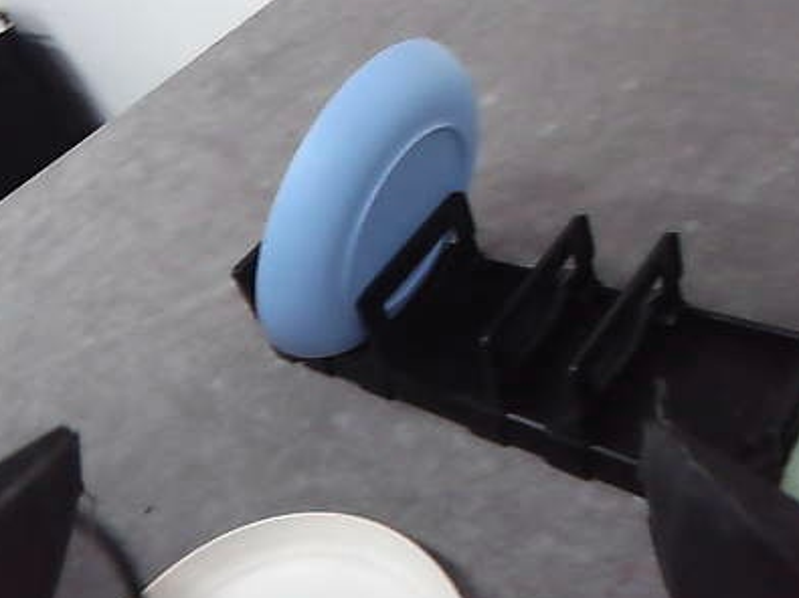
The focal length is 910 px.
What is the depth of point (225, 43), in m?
1.073
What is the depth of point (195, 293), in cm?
70.1
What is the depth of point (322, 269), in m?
0.468
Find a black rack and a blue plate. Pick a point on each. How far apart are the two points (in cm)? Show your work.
Black rack: at (551, 360), depth ~ 51.2 cm
Blue plate: at (389, 146), depth ~ 46.6 cm
Gap in the image plane ~ 14.8 cm
Depth gap = 51.2 - 46.6 = 4.6 cm
Straight-line distance = sqrt(gap in the image plane**2 + depth gap**2) = sqrt(14.8**2 + 4.6**2) = 15.5 cm
